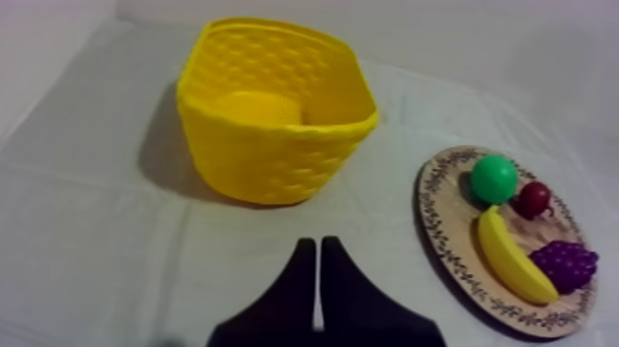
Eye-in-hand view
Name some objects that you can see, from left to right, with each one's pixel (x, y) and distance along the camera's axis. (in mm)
yellow basket: [269, 111], 484 mm
round wooden plate: [449, 213], 419 mm
green ball: [494, 178], 420 mm
yellow toy banana: [508, 260], 351 mm
red toy cherry: [533, 199], 438 mm
purple toy grapes: [569, 267], 340 mm

